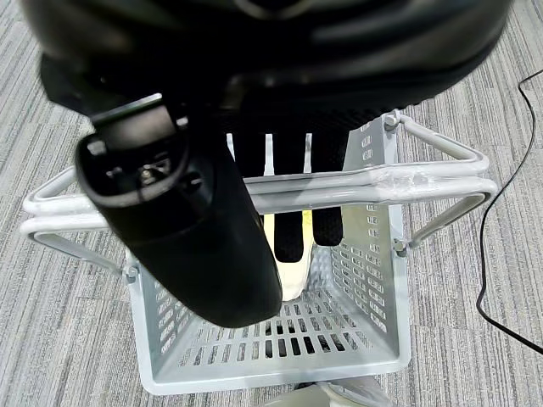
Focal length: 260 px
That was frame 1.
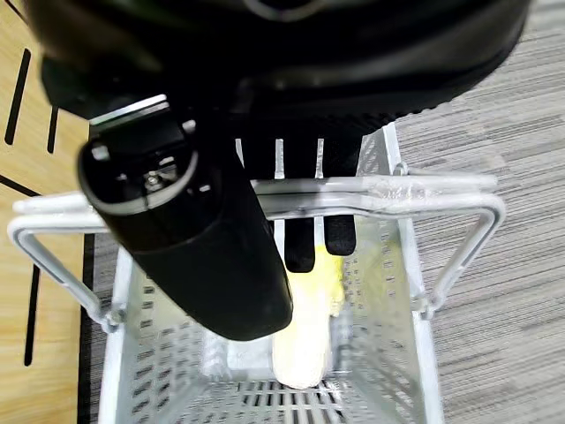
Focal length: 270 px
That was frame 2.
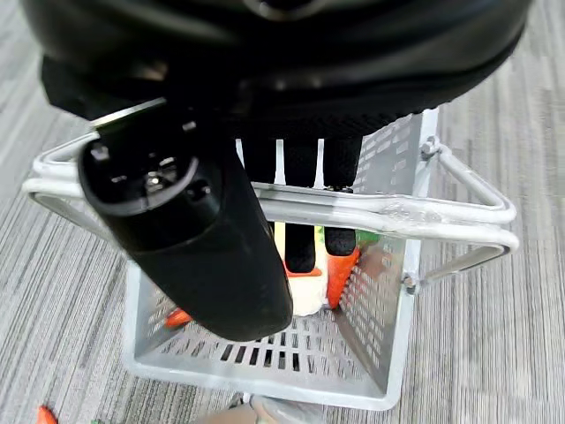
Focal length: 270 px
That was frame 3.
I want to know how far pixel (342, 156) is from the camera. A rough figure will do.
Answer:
0.11 metres
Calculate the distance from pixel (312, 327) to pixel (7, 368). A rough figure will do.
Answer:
0.66 metres
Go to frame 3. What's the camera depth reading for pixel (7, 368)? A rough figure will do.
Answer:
0.55 metres
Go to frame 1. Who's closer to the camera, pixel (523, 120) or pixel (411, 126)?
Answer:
pixel (411, 126)
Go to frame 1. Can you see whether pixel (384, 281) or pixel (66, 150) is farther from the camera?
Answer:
pixel (66, 150)
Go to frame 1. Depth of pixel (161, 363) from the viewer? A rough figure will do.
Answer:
0.27 metres
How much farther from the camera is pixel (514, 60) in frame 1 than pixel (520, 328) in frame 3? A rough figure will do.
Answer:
0.27 metres
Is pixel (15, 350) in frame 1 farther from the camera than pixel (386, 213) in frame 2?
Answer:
yes
